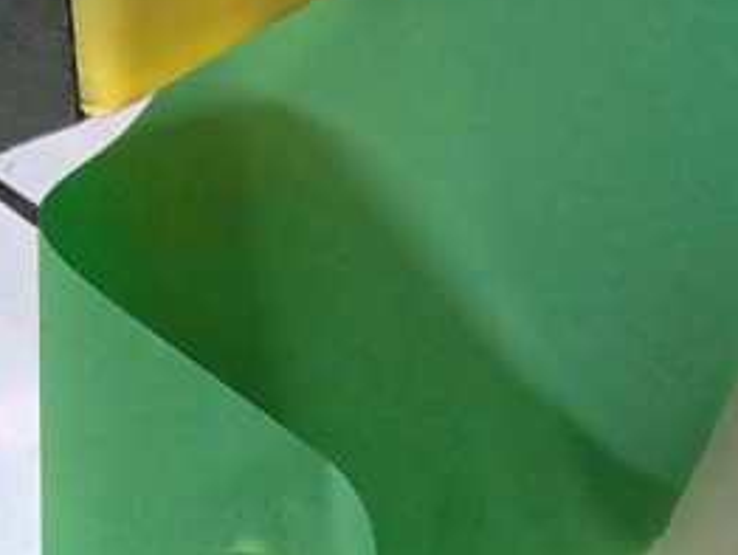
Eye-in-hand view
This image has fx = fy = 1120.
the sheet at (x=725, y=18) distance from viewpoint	3.5 inches.
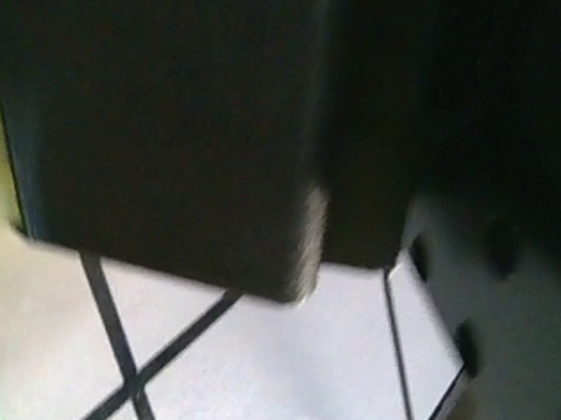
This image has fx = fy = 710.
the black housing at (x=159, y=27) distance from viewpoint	2.4 inches.
